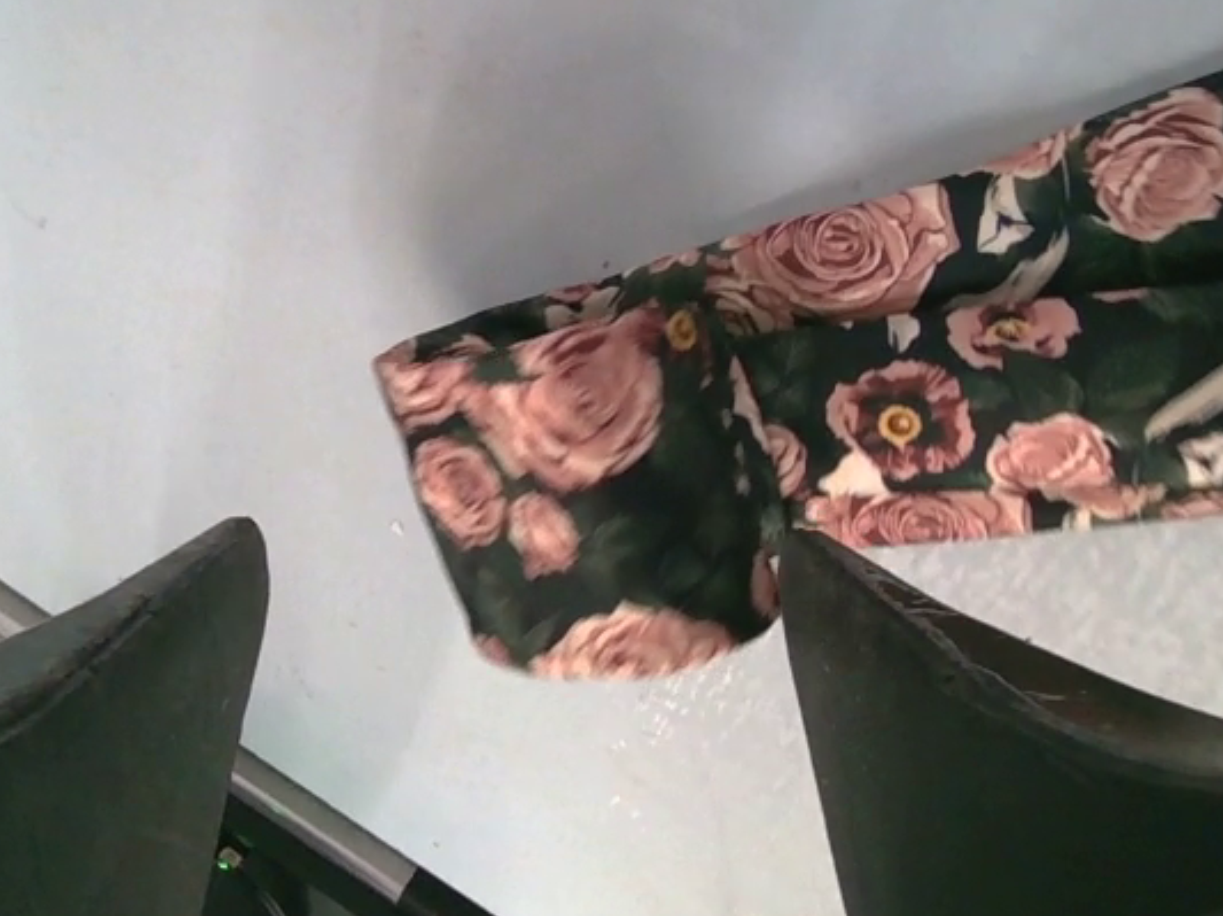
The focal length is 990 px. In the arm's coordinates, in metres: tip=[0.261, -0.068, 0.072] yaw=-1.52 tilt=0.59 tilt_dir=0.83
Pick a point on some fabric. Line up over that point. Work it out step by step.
Fabric: pixel (1155, 322)
Going straight down, the gripper lands at: (535, 530)
Offset right in the picture ≈ 0.081 m
Offset up in the picture ≈ 0.032 m
Picture right, in the arm's axes = (cos(yaw), sin(yaw)) = (cos(-1.52), sin(-1.52)) = (0.051, -0.999)
Picture up, in the arm's axes = (-sin(yaw), cos(yaw)) = (0.999, 0.051)
Move = offset right × picture right + offset up × picture up = 0.081 × (0.051, -0.999) + 0.032 × (0.999, 0.051) = (0.036, -0.079) m
Target = tip + move = (0.261, -0.068) + (0.036, -0.079) = (0.297, -0.147) m
Length of the move = √(0.036² + (-0.079)²) = 0.087 m
Lined up to begin with (within 0.02 m)? 0.087 ≥ 0.02, so no
